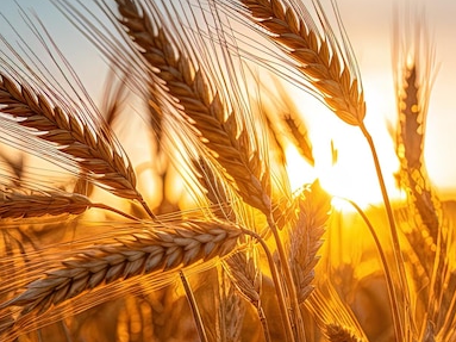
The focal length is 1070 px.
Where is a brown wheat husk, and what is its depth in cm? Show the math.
Location: (130, 260)
Edge pixels: (8, 303), (239, 229)
Span in the image = sqrt((239 - 8)^2 + (303 - 229)^2) = 243 px
True span: about 8.6 cm
Distance = focal length * true span / span in the image = 1070 * 8.6 / 243 = 37.9 cm
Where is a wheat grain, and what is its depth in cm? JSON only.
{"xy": [199, 105], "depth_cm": 41.2}
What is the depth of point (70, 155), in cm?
42.4
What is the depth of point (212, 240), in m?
0.39
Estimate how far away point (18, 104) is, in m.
0.43
